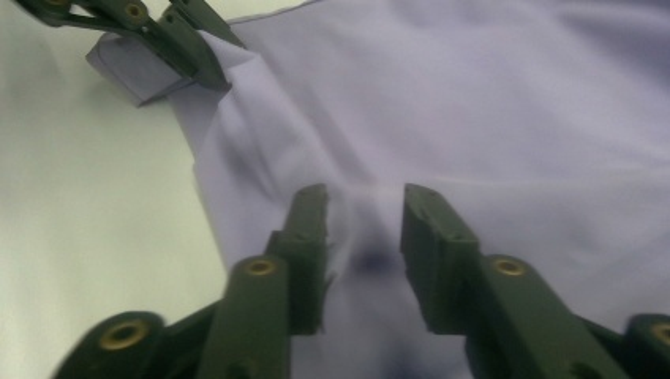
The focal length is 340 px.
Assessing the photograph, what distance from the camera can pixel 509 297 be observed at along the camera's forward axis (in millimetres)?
58

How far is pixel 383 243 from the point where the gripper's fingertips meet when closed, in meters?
0.020

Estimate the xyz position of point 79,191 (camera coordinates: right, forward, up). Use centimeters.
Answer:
(-12.0, 16.0, -0.1)

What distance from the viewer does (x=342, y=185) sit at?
141 millimetres

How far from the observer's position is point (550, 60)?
0.176 metres

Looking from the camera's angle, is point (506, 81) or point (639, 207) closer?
point (639, 207)

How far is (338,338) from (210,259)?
6.6 cm

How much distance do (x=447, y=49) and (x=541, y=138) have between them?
0.070m

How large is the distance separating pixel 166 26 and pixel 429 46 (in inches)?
5.19

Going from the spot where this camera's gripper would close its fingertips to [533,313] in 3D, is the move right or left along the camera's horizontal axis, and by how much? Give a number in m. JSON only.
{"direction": "right", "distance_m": 0.023}

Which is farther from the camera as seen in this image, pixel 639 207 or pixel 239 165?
pixel 239 165

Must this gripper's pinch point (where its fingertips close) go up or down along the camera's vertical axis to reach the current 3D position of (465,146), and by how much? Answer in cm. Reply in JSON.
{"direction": "up", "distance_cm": 2.6}

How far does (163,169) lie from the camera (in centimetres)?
16.4

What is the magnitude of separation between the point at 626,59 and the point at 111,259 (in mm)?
264

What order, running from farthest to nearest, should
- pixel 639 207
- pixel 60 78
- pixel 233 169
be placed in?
pixel 60 78
pixel 233 169
pixel 639 207

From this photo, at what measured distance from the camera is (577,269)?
0.112 metres

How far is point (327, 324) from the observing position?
0.109m

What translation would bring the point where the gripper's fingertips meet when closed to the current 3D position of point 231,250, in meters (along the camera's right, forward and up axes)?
(-0.049, 0.023, -0.017)

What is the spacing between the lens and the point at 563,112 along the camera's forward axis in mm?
161

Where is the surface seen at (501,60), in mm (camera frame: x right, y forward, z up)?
(87, 178, 67)

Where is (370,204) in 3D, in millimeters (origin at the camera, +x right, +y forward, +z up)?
(14, 134, -6)

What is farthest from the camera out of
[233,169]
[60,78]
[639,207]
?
[60,78]

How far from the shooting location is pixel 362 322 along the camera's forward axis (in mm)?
106

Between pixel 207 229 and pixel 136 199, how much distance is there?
0.131 feet

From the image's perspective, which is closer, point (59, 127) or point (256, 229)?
point (256, 229)

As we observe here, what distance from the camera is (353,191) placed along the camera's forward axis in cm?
13.9

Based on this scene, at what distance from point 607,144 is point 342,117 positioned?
0.382 feet
